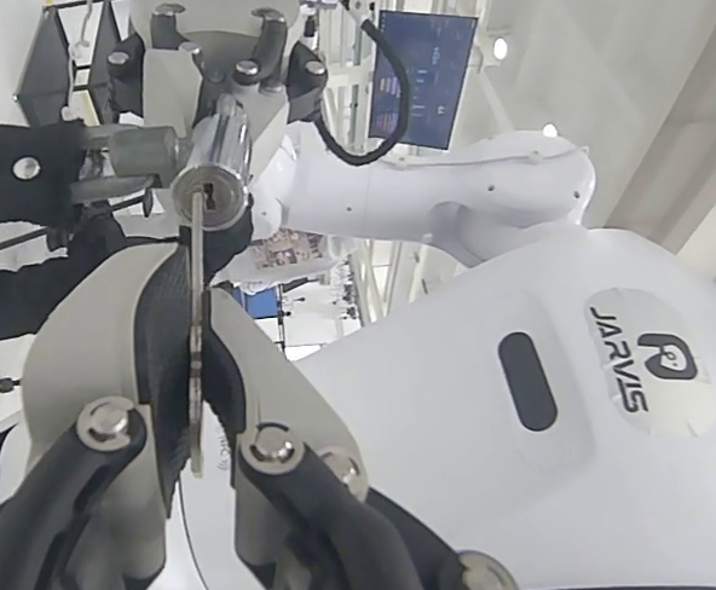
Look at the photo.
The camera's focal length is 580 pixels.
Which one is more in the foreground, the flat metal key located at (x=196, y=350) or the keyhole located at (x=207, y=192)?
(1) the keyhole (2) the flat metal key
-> 2
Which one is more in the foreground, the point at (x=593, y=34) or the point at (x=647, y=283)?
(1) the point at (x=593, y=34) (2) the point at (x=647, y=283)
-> 2
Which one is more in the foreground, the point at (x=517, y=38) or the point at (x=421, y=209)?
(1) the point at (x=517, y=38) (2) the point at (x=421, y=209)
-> 2
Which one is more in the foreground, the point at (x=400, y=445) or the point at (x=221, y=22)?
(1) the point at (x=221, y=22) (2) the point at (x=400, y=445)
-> 1
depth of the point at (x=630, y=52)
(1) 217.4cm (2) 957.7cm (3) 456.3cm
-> 3
